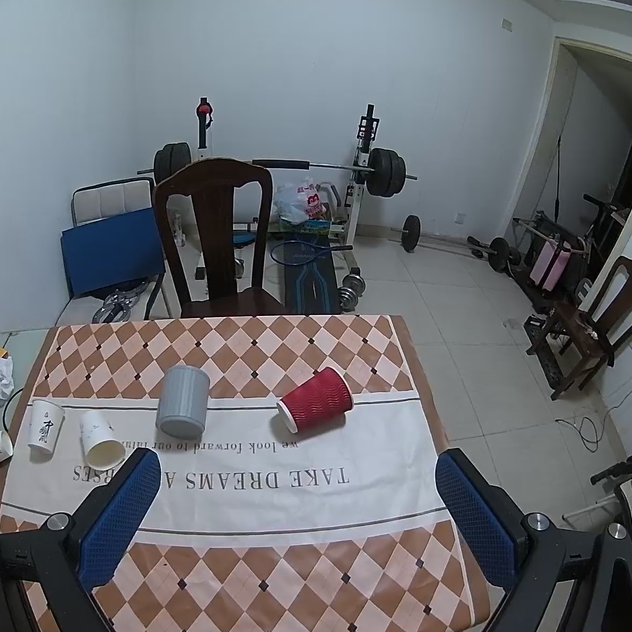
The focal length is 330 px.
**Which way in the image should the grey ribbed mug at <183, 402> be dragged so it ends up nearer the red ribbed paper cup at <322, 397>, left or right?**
right

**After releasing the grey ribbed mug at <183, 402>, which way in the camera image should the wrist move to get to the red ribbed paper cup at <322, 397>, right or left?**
right

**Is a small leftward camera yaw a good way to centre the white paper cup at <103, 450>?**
yes

